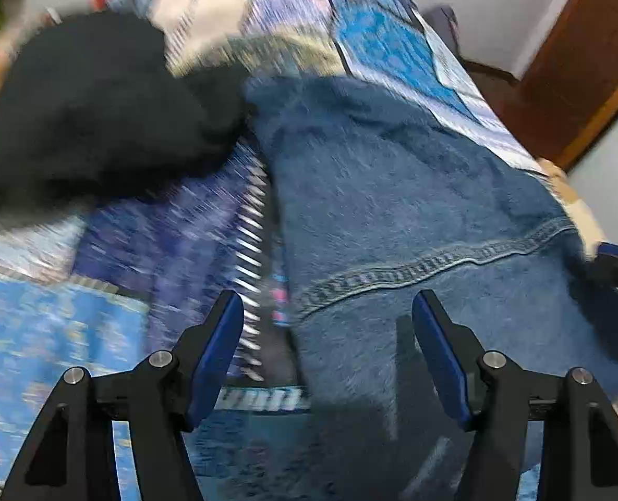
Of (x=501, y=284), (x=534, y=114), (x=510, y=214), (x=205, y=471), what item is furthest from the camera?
(x=534, y=114)

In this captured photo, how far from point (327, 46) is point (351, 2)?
23.5cm

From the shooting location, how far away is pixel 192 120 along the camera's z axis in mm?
230

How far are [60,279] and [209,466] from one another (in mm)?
191

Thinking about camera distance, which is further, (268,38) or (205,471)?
(268,38)

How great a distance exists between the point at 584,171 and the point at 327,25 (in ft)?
3.94

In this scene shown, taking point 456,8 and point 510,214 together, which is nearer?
point 510,214

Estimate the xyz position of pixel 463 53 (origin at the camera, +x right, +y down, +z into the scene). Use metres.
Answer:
(0.955, -1.199, 1.531)

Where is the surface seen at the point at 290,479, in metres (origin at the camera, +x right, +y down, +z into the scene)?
(-0.012, 0.125, 0.140)

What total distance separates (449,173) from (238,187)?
0.16 meters

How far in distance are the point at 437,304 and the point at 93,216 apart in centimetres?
29.7

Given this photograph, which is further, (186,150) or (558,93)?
(558,93)

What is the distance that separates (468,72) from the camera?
1.61m

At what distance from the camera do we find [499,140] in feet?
1.38

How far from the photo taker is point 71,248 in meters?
0.23

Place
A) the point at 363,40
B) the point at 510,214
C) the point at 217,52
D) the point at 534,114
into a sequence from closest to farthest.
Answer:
the point at 510,214, the point at 217,52, the point at 363,40, the point at 534,114

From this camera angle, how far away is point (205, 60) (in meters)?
0.33

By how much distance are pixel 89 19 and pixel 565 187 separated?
29.35 inches

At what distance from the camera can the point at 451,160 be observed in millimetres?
200

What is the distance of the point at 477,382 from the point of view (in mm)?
70

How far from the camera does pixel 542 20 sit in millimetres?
1231

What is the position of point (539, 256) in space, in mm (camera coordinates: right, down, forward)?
(153, 8, 174)

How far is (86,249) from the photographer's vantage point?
0.23 meters
